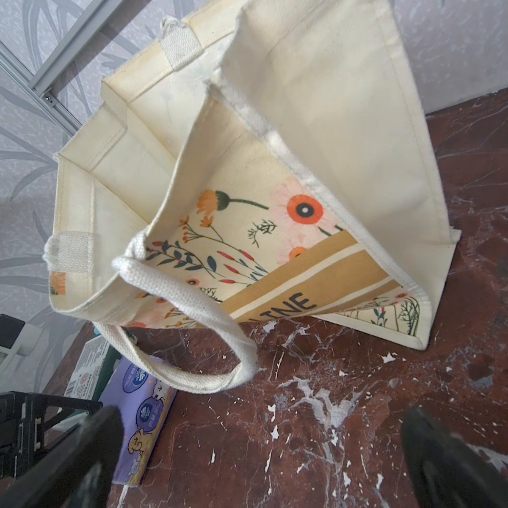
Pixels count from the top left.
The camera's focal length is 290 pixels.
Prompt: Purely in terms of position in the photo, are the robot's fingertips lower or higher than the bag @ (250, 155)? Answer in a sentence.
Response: The robot's fingertips are lower in the photo.

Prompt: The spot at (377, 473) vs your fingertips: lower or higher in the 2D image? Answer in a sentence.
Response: In the 2D image, the spot at (377, 473) appears lower than the fingertips.

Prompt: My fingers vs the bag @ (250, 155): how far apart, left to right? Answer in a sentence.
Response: Relative to the jaws, the side-to-side position of the bag @ (250, 155) is 0.6 cm to the left.

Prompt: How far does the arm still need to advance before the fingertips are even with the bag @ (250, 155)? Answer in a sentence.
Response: The approach-axis offset between the TCP and the bag @ (250, 155) is 10.5 cm.

